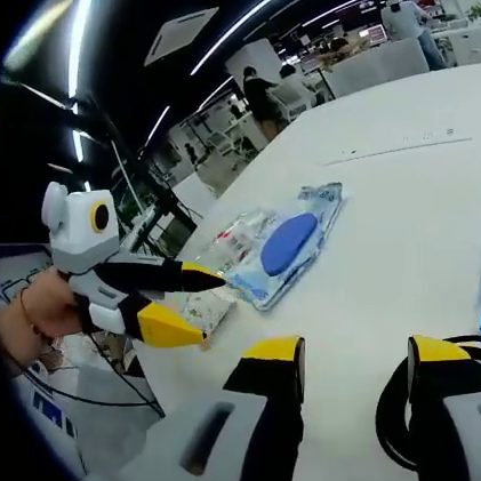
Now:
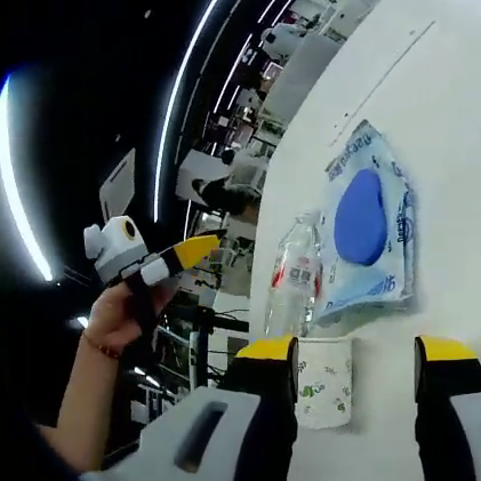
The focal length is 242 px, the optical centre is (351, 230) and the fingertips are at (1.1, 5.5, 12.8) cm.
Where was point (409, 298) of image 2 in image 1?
[265, 310]
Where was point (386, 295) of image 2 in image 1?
[256, 300]
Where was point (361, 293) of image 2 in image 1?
[251, 285]
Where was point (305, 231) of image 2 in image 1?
[259, 218]
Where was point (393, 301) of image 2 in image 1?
[256, 305]
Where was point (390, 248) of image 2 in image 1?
[279, 277]
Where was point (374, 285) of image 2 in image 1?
[258, 288]
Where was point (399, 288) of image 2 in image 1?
[264, 302]
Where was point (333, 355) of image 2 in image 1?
[216, 304]
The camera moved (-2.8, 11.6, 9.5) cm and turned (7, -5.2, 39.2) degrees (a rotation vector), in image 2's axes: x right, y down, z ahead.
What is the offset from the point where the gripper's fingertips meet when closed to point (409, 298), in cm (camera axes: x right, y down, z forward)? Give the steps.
In image 1: (265, 310)
Lens distortion: too large to triangulate
Depth by eye ≈ 17.3 cm
Right of the camera ≈ 4.4 cm
Down from the camera ≈ 5.2 cm
From the fingertips = (right, down, depth) - fingertips = (4.4, 5.2, 17.3) - (1.1, 5.5, 12.8) = (3.3, -0.3, 4.5) cm
Between the fingers? no
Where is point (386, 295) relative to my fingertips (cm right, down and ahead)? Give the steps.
In image 1: (256, 300)
Lens distortion: too large to triangulate
Depth by eye ≈ 16.8 cm
Right of the camera ≈ 2.6 cm
Down from the camera ≈ 4.7 cm
From the fingertips = (right, down, depth) - fingertips = (2.6, 4.7, 16.8) - (1.1, 5.5, 12.8) = (1.5, -0.8, 4.0) cm
Between the fingers? no
